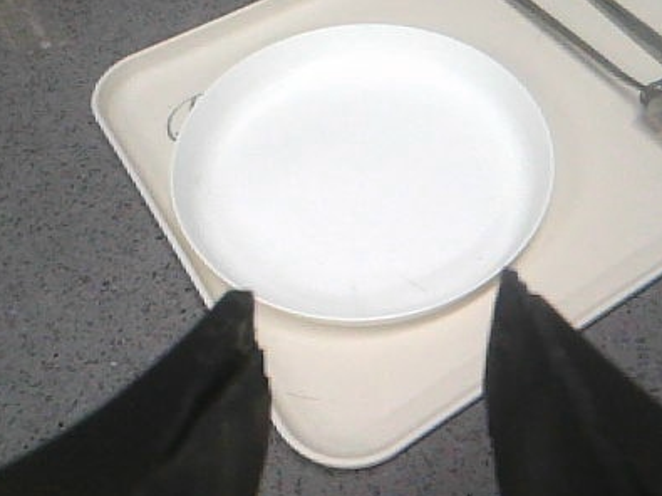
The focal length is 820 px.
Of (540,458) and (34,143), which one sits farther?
(34,143)

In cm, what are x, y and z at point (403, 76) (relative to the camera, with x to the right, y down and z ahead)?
(3.9, -9.3, 43.9)

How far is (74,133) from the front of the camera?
445 mm

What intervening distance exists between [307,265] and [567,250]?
0.391 ft

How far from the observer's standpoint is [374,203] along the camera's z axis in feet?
1.30

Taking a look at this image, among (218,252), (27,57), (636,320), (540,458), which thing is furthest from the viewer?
(27,57)

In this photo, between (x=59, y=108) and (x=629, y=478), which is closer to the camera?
(x=629, y=478)

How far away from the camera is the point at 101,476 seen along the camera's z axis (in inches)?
2.98

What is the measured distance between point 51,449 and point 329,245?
30.6 cm

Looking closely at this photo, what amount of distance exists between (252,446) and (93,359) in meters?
0.28

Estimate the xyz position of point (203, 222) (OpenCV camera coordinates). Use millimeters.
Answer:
(-59, -12, 391)

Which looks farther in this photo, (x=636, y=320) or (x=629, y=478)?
(x=636, y=320)

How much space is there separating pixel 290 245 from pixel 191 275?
4.7cm

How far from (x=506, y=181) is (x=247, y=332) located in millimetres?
300

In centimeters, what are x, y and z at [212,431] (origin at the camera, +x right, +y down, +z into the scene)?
(-1.3, 2.0, 9.3)

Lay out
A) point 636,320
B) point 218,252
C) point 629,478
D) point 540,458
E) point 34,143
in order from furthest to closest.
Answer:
1. point 34,143
2. point 218,252
3. point 636,320
4. point 540,458
5. point 629,478

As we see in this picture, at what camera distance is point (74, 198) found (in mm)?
420

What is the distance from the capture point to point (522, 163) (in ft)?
1.29

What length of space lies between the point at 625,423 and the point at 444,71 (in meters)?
0.37

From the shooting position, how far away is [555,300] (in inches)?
14.19

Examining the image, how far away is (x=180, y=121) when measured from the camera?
0.44m

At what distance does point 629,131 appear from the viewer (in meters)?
0.41

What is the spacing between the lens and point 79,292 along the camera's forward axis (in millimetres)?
388
